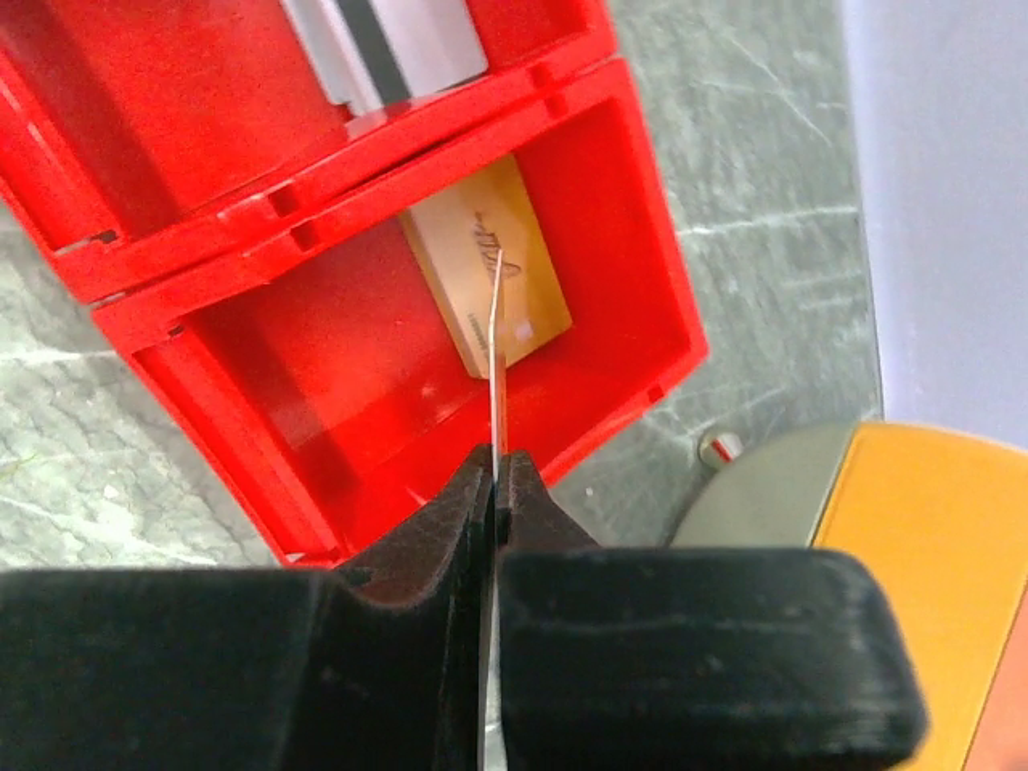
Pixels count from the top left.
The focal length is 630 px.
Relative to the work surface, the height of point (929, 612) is 0.151 meters.
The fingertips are 0.131 meters off the work surface.
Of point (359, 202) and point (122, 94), point (359, 202) is higher.
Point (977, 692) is 0.173 meters above the work surface.
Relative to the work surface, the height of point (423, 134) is 0.077 meters.
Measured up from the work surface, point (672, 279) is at 0.076 meters.
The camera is 0.252 meters above the work surface.
